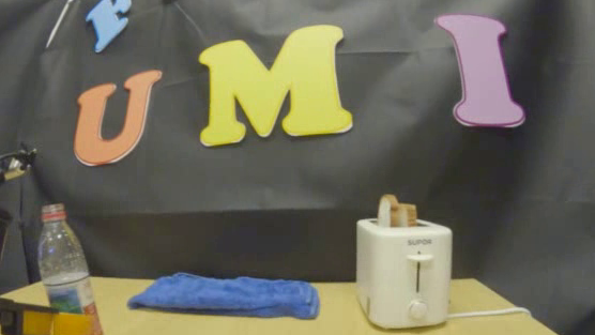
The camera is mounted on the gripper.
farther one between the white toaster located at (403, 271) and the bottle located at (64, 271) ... white toaster
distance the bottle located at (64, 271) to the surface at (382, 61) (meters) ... 0.711
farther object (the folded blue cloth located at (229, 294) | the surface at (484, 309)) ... folded blue cloth located at (229, 294)
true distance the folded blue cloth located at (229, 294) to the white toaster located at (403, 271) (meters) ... 0.319
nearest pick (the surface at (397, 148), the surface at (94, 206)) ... surface at (397, 148)
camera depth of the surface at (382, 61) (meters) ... 0.705
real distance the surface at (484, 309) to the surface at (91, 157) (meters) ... 1.052
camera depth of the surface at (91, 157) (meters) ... 0.876
